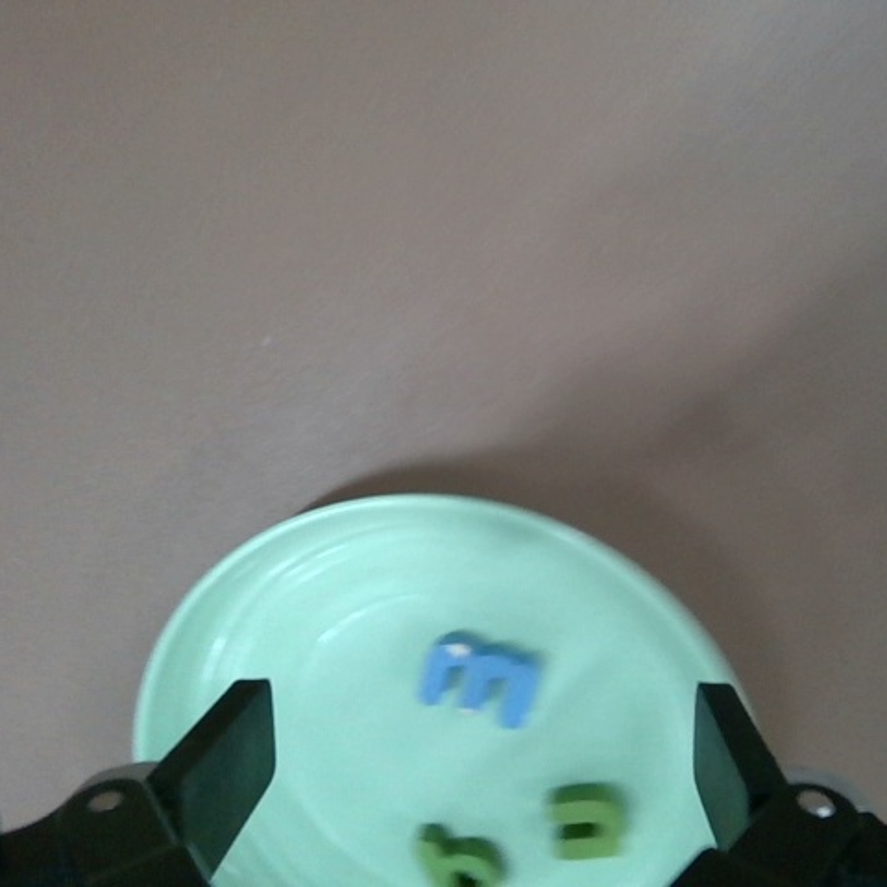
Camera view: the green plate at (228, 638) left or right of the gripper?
From what I can see, left.

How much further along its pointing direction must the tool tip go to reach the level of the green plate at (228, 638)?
8 cm from the fingertips.

